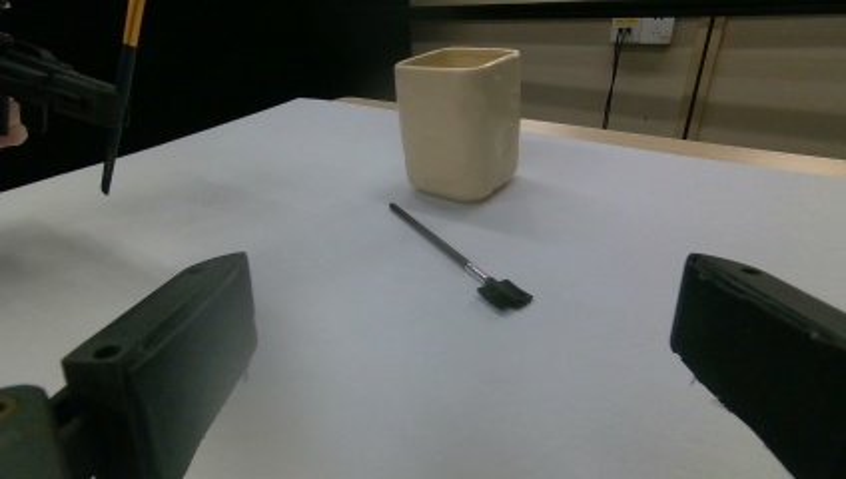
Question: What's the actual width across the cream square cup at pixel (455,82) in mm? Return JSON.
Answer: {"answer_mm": 95}

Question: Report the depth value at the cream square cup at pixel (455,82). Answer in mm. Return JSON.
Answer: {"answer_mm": 308}

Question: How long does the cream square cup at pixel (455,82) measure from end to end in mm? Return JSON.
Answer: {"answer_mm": 137}

